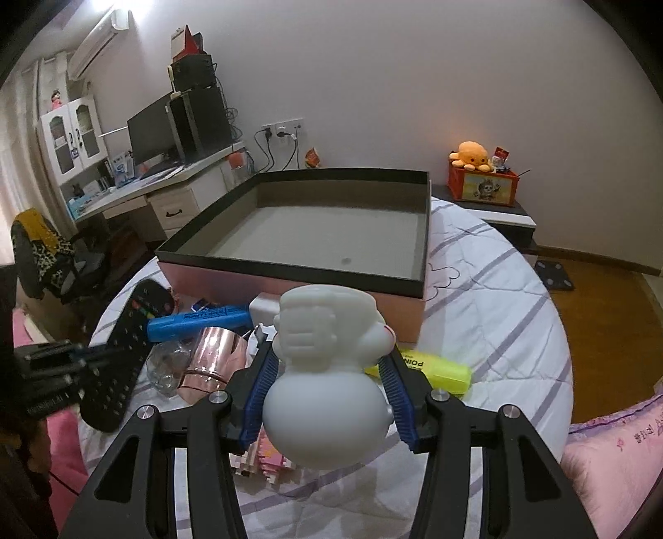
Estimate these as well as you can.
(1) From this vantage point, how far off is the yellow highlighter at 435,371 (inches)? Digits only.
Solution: 5.7
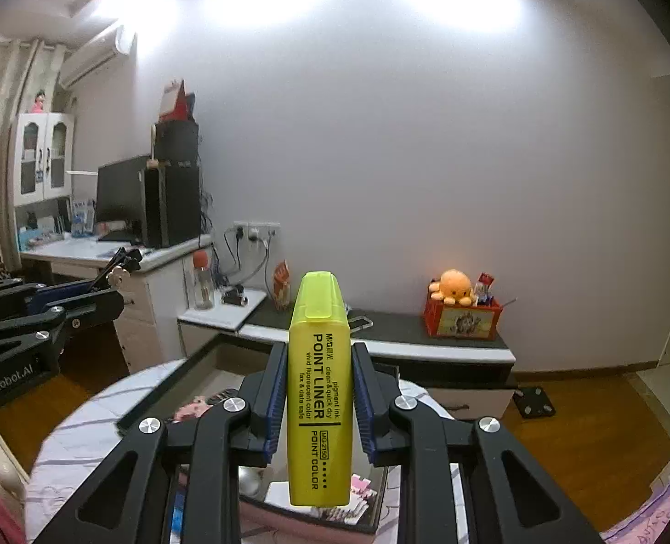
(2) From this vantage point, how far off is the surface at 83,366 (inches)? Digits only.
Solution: 46.5
